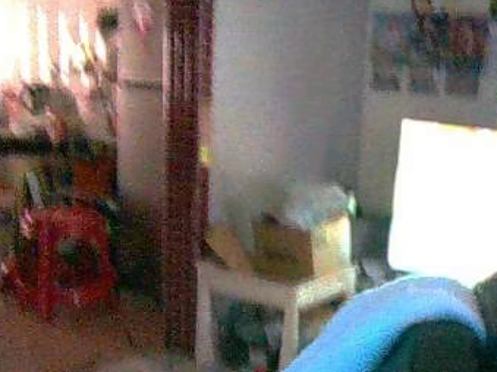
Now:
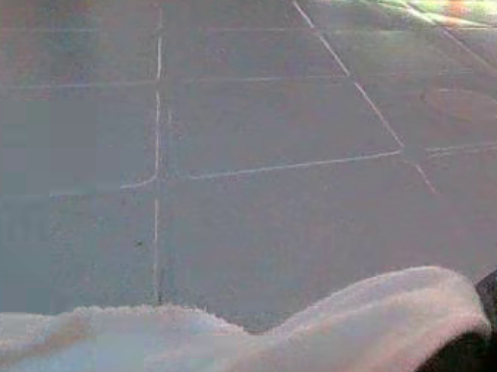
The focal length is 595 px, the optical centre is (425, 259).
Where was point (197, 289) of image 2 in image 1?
out of view
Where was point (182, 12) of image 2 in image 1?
out of view
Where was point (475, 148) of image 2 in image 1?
out of view
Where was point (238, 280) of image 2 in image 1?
out of view
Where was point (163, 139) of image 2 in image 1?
out of view
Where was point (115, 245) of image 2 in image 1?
out of view
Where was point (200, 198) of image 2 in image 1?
out of view
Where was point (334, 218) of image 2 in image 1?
out of view
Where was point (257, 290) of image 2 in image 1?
out of view
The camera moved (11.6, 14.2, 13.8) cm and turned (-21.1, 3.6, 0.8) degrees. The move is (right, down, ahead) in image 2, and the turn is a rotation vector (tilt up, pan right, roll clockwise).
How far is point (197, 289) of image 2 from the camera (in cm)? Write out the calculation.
Match in image 1: out of view, so can't triangulate
Depth by eye ≈ 18.9 cm
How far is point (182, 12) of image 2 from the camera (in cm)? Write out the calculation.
Match in image 1: out of view, so can't triangulate
Depth by eye ≈ 47.2 cm
